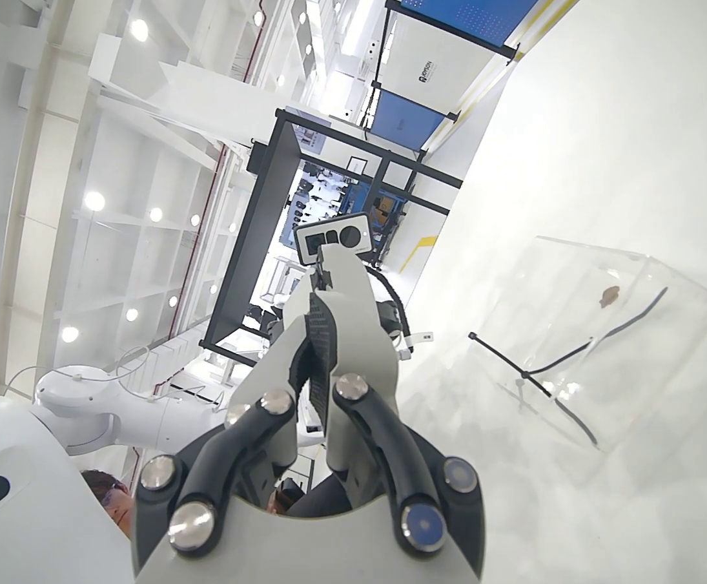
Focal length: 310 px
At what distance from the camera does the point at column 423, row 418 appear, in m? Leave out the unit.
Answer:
0.358
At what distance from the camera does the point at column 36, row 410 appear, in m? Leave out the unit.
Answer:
0.394
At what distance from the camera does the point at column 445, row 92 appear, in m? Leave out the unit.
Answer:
2.588
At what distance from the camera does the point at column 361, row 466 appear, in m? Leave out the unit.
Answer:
0.081
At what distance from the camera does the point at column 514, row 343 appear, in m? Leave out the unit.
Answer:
0.268
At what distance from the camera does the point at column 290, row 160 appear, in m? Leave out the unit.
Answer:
1.032
